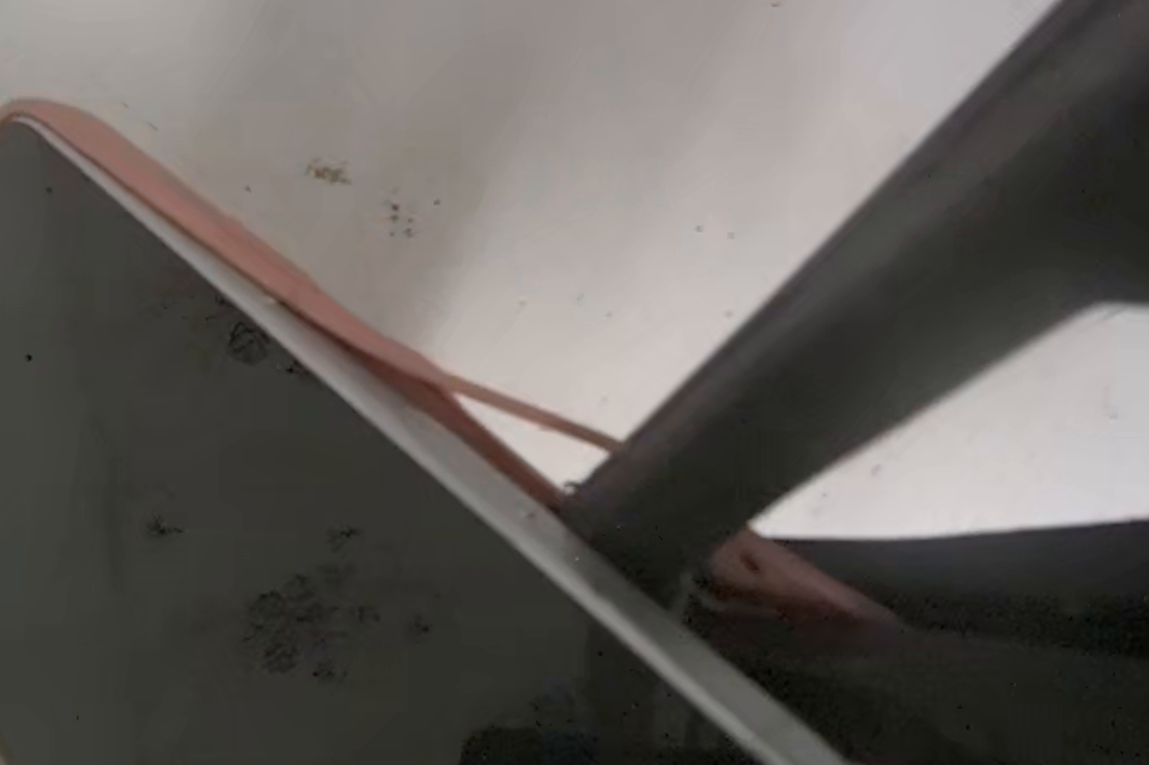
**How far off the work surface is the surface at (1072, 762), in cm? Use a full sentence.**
Relative to the work surface, the height of the surface at (1072, 762) is 14.6 centimeters.

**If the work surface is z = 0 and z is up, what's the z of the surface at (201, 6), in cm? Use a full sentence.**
Relative to the work surface, the height of the surface at (201, 6) is 0.0 centimeters.

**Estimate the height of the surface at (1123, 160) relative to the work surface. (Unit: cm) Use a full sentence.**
Measured up from the work surface, the surface at (1123, 160) is at 17.2 centimeters.

